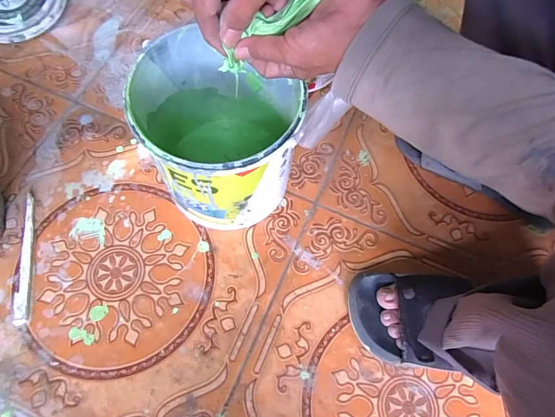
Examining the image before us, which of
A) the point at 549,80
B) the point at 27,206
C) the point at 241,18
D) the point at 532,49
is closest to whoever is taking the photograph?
the point at 549,80

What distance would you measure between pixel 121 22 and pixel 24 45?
0.524 feet

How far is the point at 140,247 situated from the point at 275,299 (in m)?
0.195

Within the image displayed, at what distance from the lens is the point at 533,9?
1.142 feet

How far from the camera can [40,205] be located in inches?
19.94

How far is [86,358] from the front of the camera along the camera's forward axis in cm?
43.6

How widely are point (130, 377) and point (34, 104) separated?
1.421 feet

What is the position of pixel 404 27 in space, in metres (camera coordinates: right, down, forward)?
(0.090, -0.128, 0.265)

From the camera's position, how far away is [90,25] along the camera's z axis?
0.631 metres

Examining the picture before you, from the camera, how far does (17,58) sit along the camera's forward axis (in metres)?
0.600

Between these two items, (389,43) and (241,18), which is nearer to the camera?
(389,43)

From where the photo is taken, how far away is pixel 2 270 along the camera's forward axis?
18.56 inches

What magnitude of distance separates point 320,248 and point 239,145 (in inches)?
7.36

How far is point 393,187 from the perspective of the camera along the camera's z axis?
545 millimetres

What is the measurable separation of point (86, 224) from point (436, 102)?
0.453 metres

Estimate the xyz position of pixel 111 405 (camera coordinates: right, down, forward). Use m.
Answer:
(-0.193, 0.230, 0.421)

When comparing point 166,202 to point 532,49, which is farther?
point 166,202

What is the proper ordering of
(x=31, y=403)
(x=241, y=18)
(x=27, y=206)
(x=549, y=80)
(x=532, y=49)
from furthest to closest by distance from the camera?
(x=27, y=206) → (x=31, y=403) → (x=532, y=49) → (x=241, y=18) → (x=549, y=80)

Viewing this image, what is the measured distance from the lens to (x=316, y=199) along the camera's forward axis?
0.532m

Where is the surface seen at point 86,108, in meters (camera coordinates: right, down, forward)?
(-0.296, -0.155, 0.571)

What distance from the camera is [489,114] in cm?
25.1

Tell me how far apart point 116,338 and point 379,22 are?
1.439 ft
